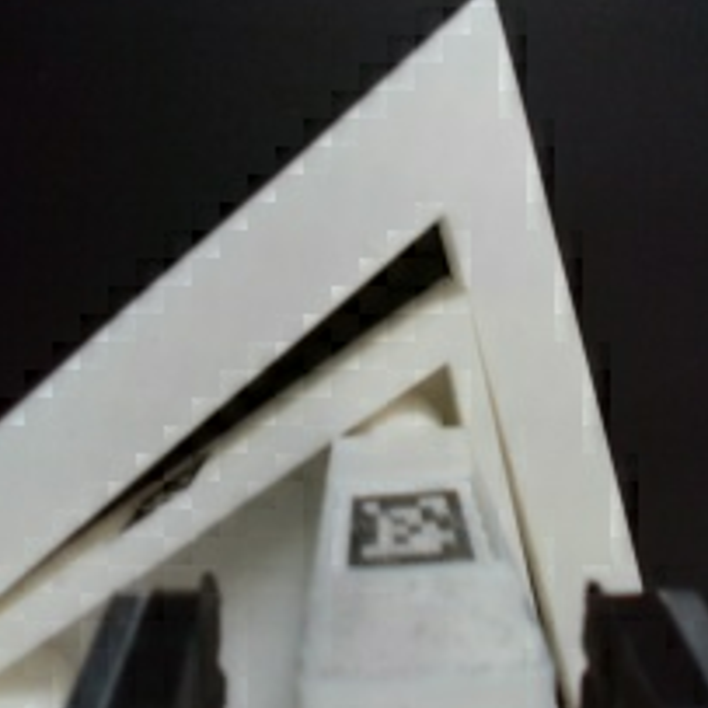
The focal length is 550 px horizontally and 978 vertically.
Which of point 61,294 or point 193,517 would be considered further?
point 61,294

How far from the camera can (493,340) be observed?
121 millimetres

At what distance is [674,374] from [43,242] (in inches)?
6.86

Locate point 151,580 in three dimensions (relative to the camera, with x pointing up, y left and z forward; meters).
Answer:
(-0.036, 0.056, 0.156)

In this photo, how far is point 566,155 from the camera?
14.5 centimetres

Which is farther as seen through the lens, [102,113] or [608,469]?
[102,113]

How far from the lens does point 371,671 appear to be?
6.5 centimetres

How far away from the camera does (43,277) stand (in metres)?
0.15

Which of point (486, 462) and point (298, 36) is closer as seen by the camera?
point (486, 462)

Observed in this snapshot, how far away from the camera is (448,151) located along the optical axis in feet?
0.39

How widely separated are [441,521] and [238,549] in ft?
0.26

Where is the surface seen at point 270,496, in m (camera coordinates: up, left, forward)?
(-0.022, 0.023, 0.153)

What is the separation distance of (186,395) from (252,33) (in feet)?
0.19

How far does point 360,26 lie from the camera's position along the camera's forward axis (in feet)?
0.47

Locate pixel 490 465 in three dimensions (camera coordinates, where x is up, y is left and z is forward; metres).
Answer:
(-0.014, -0.031, 0.125)

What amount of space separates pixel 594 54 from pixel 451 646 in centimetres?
11.1

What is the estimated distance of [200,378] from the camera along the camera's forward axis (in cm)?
12.4

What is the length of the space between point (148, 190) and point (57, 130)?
0.03 metres

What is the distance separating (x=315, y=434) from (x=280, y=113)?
0.05 m

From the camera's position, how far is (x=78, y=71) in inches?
5.84

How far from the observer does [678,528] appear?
0.15m
